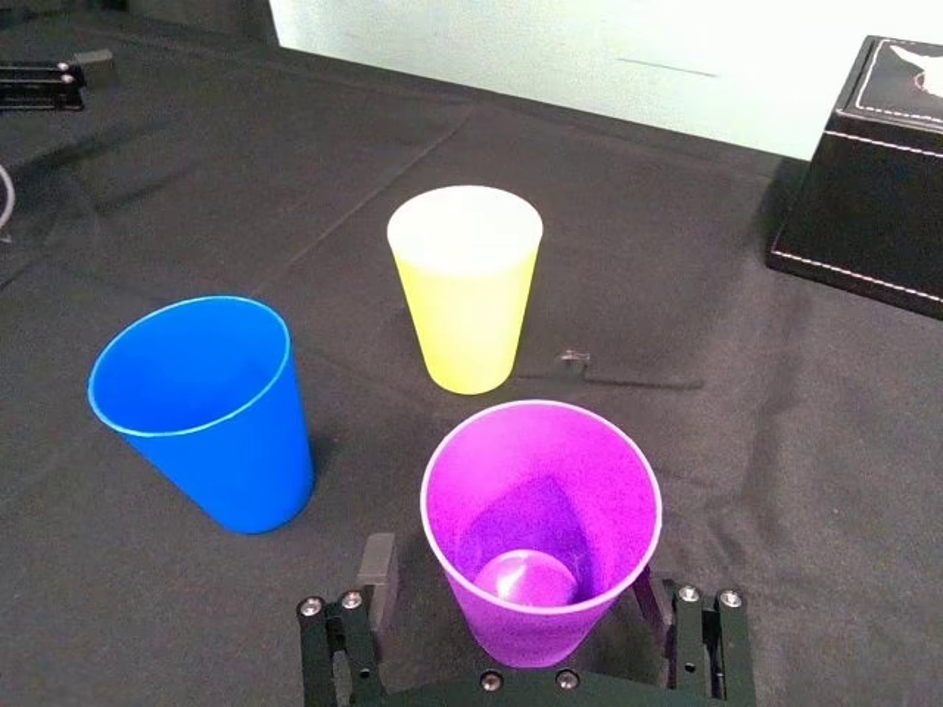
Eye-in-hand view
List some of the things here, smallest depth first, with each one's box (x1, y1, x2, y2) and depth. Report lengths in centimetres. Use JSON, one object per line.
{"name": "blue cup", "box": [88, 296, 315, 533], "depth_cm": 23.3}
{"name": "yellow cup", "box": [388, 186, 542, 395], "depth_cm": 27.3}
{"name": "black leather box", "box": [768, 37, 943, 318], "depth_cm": 30.2}

